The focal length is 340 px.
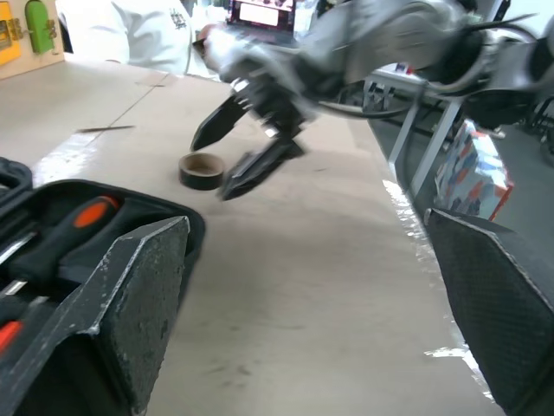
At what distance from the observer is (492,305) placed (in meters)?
0.070

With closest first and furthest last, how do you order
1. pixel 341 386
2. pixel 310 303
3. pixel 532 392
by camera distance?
pixel 532 392, pixel 341 386, pixel 310 303

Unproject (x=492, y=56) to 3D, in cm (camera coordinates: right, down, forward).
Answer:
(18.7, -13.4, 29.9)

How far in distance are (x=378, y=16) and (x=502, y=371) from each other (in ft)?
0.885

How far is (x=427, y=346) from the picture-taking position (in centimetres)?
24.1

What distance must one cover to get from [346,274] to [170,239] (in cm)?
22.2

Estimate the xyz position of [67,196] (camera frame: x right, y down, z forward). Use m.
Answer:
(-0.171, -0.010, 0.274)

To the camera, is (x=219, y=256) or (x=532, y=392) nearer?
(x=532, y=392)

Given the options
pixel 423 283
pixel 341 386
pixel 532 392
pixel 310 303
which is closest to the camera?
pixel 532 392

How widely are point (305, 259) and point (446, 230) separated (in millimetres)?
207

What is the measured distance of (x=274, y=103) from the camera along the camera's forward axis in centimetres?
26.9

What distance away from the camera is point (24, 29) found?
500mm

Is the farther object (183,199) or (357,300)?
(183,199)

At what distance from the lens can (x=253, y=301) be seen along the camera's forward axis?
24.8cm

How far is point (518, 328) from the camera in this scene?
6.3 cm

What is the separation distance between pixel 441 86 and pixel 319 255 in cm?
19.9

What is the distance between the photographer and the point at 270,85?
0.858 ft

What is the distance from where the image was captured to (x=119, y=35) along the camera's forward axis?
0.879m

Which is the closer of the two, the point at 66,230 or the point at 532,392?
the point at 532,392

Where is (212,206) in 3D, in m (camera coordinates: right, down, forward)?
(-0.064, -0.002, 0.331)

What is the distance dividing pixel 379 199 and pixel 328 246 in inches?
4.77

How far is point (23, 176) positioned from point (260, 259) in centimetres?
20.3

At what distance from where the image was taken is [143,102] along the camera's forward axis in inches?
20.28
